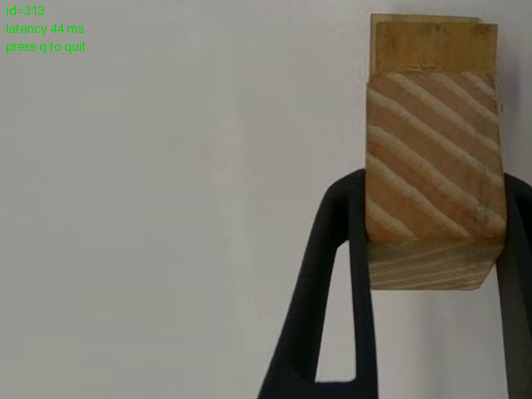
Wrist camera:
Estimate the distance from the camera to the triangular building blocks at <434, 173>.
around 4.3 inches
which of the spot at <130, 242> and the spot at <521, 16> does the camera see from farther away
the spot at <130, 242>
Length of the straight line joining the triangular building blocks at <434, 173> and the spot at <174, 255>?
around 5.6 inches
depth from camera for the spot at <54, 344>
around 10.4 inches
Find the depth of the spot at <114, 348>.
around 10.0 inches
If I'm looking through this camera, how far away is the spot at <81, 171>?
around 9.3 inches
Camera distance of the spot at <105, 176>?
around 9.2 inches
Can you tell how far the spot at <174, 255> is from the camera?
around 9.2 inches
